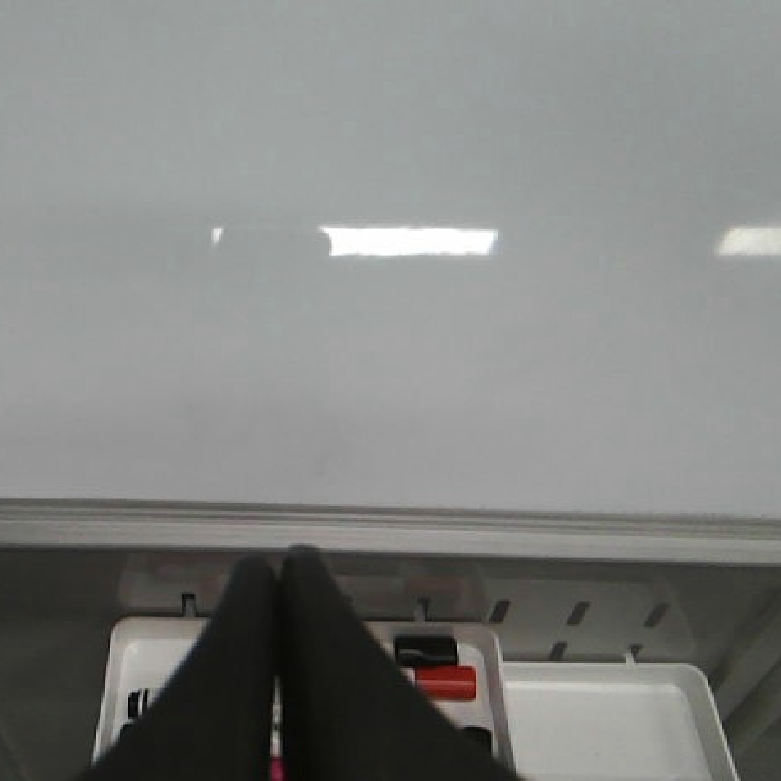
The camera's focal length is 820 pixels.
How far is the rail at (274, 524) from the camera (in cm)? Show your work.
Real span ≈ 1.5 cm
Edge pixels: (274, 549), (275, 508)
Apparent span = √((275 − 274)² + (549 − 508)²) = 41 px
Distance = focal length × real span ÷ apparent span = 820 × 1.5 ÷ 41 = 30.0 cm
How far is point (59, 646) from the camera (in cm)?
44.6
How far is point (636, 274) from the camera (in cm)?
28.5
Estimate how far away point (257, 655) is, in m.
0.09
